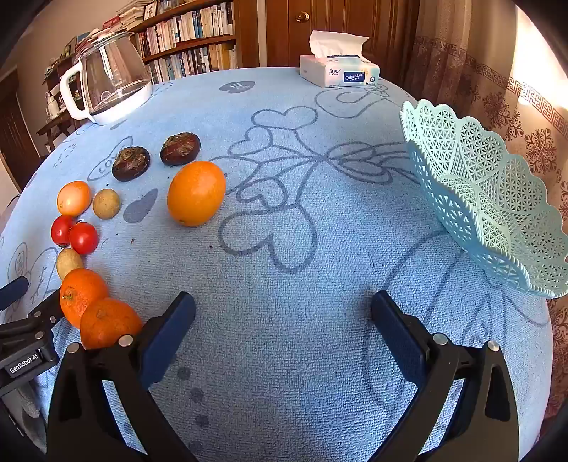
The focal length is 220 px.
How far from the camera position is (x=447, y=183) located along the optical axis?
0.16 metres

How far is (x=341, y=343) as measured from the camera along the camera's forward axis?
96 millimetres

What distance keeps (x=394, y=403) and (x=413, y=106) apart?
415 millimetres

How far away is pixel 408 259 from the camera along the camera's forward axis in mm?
122

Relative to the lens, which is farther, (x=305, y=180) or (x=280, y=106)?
(x=280, y=106)

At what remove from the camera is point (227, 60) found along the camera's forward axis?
86.4cm

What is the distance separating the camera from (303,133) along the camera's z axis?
20.3 centimetres

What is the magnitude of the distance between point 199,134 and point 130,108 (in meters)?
0.26

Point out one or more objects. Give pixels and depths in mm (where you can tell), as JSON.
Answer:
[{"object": "kumquat", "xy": [196, 192], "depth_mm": 122}, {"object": "tissue box", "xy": [337, 71], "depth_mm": 282}, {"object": "pale blue lattice basket", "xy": [497, 206]}, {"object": "tangerines", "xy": [105, 321], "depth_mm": 71}]

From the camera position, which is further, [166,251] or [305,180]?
[305,180]

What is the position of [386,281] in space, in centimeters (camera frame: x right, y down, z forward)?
(6.0, 2.8, 11.4)

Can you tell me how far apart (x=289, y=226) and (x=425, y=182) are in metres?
0.09

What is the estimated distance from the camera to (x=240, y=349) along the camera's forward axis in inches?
3.74

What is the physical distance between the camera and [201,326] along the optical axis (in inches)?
4.00

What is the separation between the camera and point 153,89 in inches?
14.29

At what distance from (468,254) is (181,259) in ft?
0.67

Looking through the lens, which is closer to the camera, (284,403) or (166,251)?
(284,403)

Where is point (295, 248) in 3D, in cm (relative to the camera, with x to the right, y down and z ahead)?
(0.8, 0.9, 12.8)
